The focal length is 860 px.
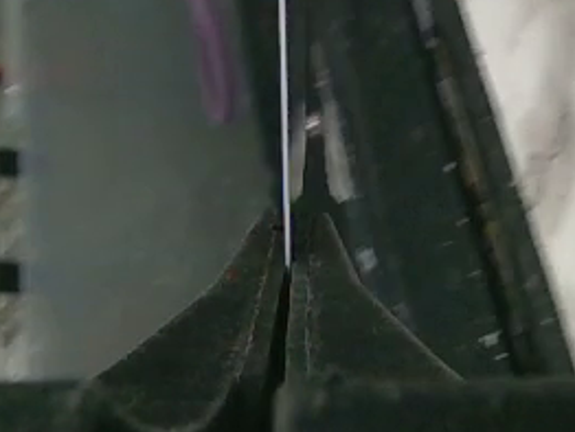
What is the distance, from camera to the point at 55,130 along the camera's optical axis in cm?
77.5

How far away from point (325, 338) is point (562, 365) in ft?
0.798

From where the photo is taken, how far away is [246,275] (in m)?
0.111

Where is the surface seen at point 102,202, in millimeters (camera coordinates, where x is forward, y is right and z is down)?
(669, -141, -11)

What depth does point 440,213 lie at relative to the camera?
1.205ft

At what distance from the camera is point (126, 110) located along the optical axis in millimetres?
651

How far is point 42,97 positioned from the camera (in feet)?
2.678

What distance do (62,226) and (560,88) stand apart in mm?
505

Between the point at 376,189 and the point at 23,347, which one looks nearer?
the point at 376,189

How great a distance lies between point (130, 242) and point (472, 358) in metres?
0.331

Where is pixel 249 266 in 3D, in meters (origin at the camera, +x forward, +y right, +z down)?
(0.115, -0.005, 0.006)

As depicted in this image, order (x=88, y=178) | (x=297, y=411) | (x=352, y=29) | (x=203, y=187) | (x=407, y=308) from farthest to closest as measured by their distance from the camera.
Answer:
(x=88, y=178)
(x=203, y=187)
(x=352, y=29)
(x=407, y=308)
(x=297, y=411)

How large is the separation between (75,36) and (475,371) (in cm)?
54.3

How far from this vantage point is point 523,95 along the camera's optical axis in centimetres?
33.3

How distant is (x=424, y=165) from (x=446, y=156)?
0.013 metres

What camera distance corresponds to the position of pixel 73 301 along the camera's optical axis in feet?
2.264

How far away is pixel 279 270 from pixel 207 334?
0.022 m

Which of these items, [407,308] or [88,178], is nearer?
[407,308]

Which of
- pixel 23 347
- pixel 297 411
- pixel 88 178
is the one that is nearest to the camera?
pixel 297 411

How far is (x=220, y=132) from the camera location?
0.525m

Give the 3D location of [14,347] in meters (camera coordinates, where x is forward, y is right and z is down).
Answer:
(0.797, -0.242, 0.115)

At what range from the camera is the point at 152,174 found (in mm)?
601
